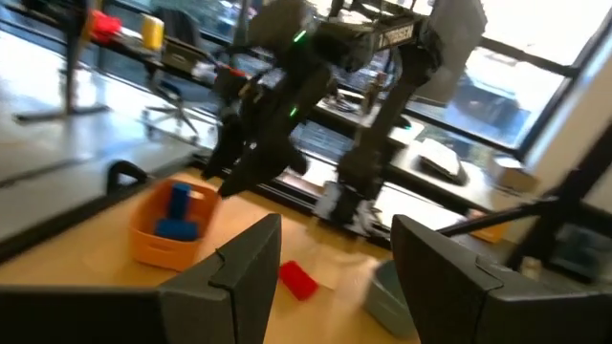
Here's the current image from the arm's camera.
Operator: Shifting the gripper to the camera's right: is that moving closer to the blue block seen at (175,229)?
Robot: no
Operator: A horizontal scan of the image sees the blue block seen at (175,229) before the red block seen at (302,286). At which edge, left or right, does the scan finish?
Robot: right
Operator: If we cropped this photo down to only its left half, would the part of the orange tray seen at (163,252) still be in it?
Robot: yes
